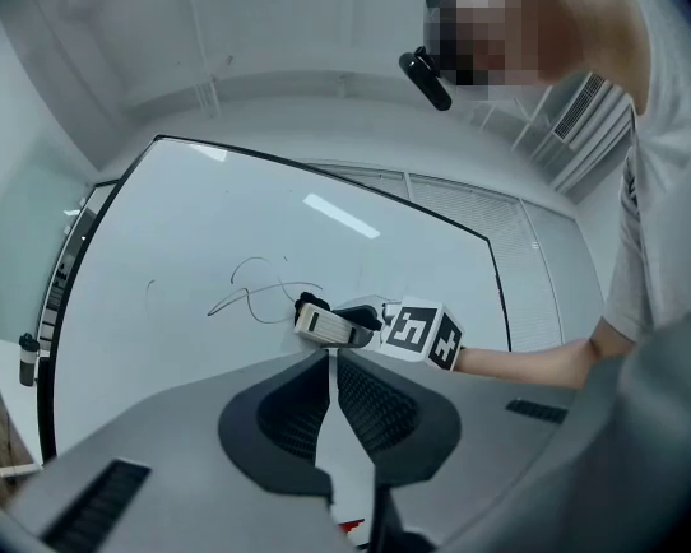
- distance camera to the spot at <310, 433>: 3 in
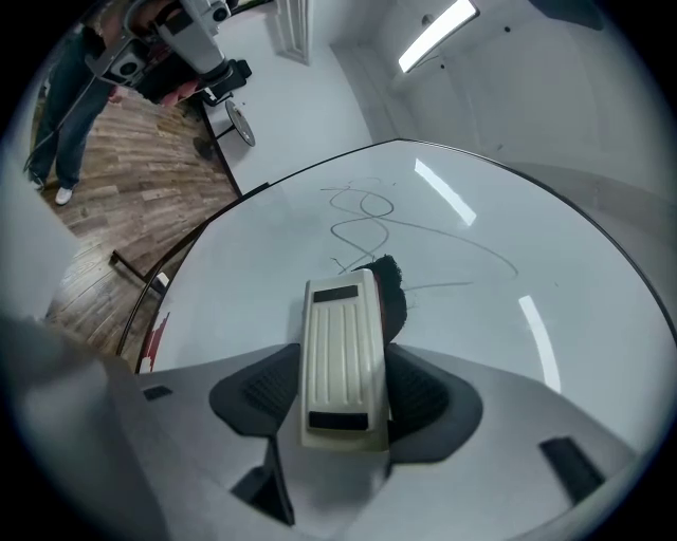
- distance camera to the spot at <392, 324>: 4 in
